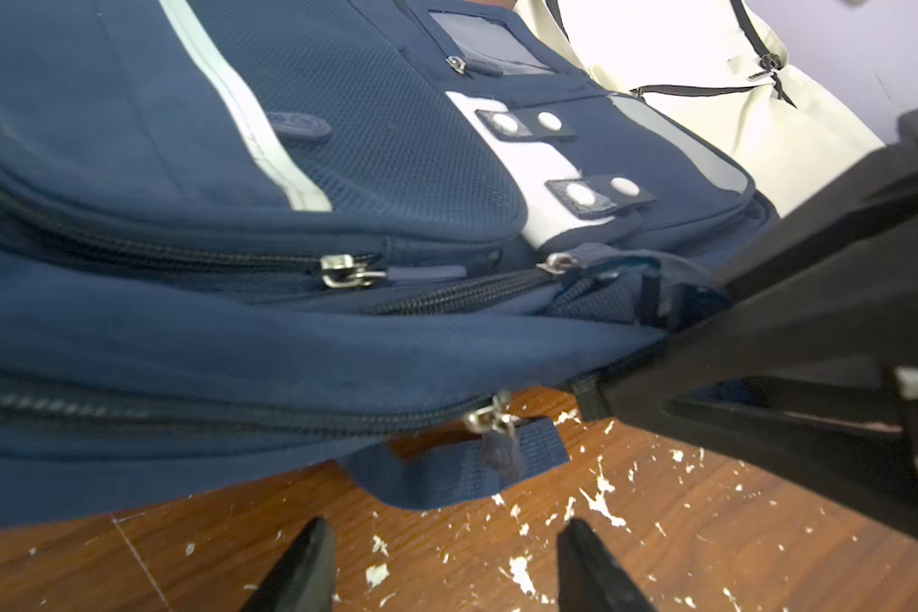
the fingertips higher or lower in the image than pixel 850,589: higher
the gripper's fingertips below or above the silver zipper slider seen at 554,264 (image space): below
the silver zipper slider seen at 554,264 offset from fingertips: 3 centimetres right, 3 centimetres up, 5 centimetres forward
